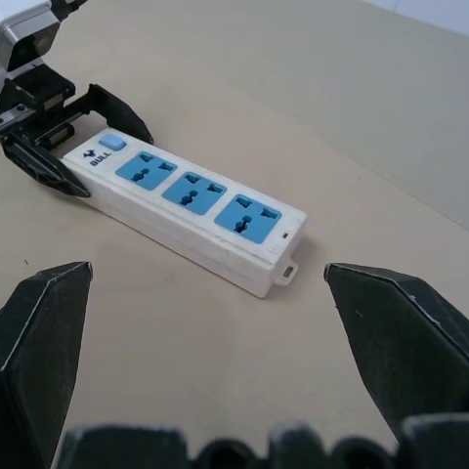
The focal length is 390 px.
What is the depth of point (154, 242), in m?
0.28
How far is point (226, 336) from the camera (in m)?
0.23
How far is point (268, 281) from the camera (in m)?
0.23
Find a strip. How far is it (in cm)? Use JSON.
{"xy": [194, 211], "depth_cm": 25.0}
